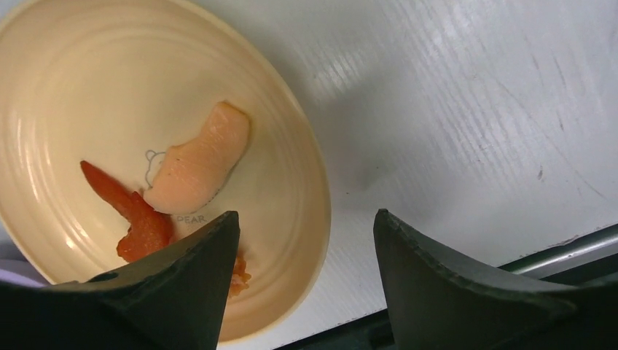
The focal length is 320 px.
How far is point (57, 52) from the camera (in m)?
0.16
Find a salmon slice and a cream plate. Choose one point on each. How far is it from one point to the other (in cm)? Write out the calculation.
Salmon slice: pixel (198, 163), depth ~ 16.1 cm
Cream plate: pixel (121, 67), depth ~ 16.5 cm
Gap across the image ~ 6.7 cm
Depth gap = 16.5 - 16.1 = 0.4 cm
Total distance = sqrt(gap across the image**2 + depth gap**2) = sqrt(6.7**2 + 0.4**2) = 6.7 cm
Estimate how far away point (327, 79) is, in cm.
15.1
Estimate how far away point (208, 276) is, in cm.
10.1
